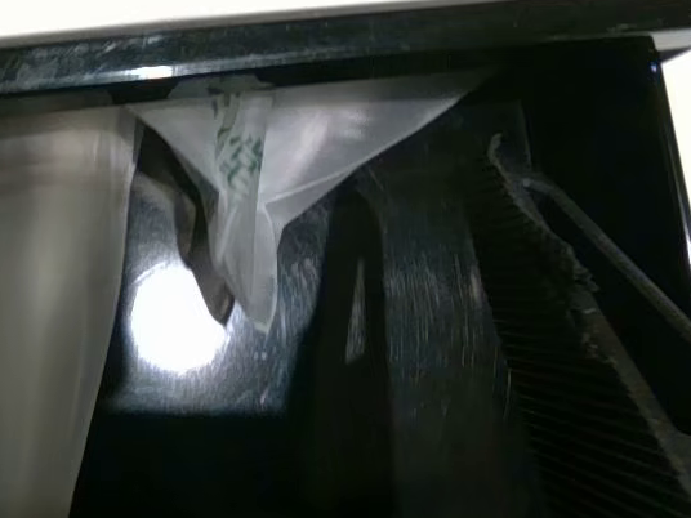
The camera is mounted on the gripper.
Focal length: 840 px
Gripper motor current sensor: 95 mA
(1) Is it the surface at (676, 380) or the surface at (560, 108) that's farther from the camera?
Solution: Seen from the camera, of the surface at (676, 380) and the surface at (560, 108) the further one is the surface at (560, 108).
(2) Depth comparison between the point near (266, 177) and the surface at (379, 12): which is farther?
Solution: When the point near (266, 177) and the surface at (379, 12) are compared by camera distance, the farther is the point near (266, 177).
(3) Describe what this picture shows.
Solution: A close view of a glossy, scratched black surface with a thin white sheet with green markings hanging down to a point, a pale panel on the left, and a dark ridged object with a rough edge on the right.
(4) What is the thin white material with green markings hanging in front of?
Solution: It is hanging in front of a shiny, scratched dark surface.
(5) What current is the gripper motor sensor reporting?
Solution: The gripper motor current sensor reports 95 mA.
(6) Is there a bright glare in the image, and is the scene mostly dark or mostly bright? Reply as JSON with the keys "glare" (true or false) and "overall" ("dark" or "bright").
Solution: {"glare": true, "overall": "dark"}
